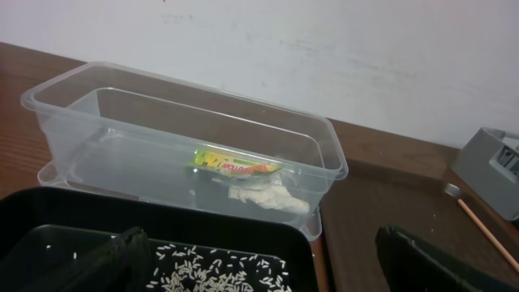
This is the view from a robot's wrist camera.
Report the depth value at the black tray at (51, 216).
Answer:
24.0 cm
Does the black tray appear on the right-hand side relative to the gripper?
Answer:
no
